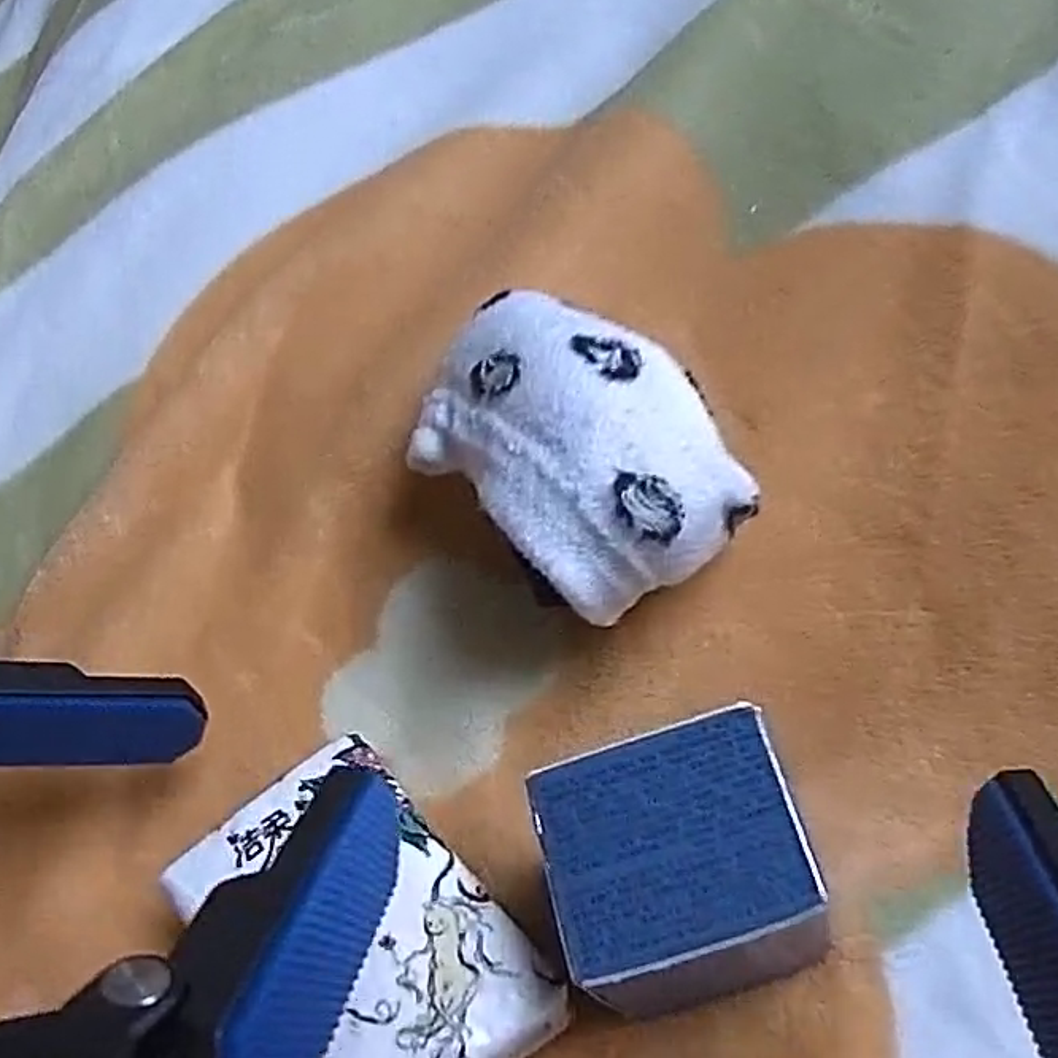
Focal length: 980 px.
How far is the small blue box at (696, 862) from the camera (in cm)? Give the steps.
Real size ~ 3.6 cm
Edge pixels: (551, 910), (805, 826)
Size in pixels = sqrt((805 - 551)**2 + (910 - 826)**2) = 268 px
Depth = focal length * real size / size in pixels = 980 * 3.6 / 268 = 13.2 cm
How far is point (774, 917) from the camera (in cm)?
12.0
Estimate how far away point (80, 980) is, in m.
0.15
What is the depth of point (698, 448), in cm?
15.8
